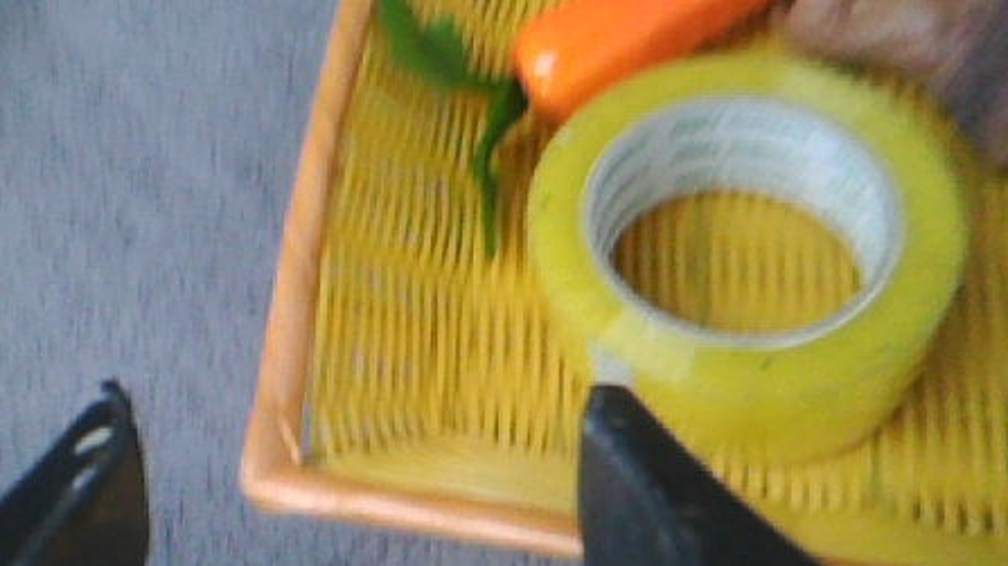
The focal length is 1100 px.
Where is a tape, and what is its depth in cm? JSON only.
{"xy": [781, 127], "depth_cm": 31.9}
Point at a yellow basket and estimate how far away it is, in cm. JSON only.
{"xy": [420, 395], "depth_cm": 33.4}
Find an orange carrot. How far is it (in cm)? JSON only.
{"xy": [637, 23], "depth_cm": 36.6}
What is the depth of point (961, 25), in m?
0.335
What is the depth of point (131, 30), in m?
0.493
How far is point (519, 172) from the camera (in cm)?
38.2
